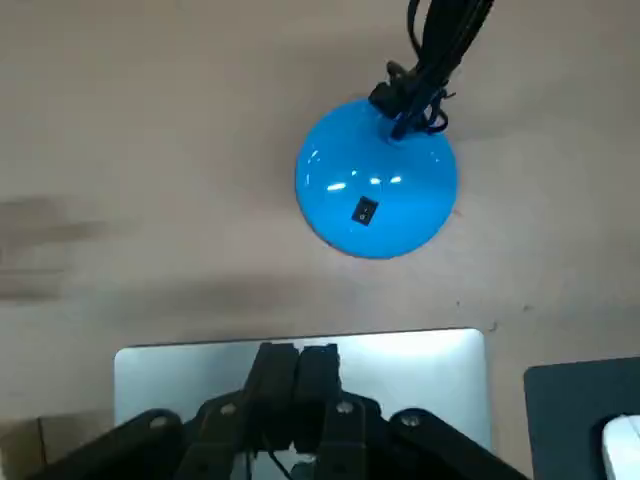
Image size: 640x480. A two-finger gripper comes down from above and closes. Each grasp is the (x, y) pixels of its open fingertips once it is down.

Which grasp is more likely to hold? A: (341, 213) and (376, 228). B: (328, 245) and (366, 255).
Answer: A

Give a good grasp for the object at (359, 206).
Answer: [[341, 204], [382, 224]]

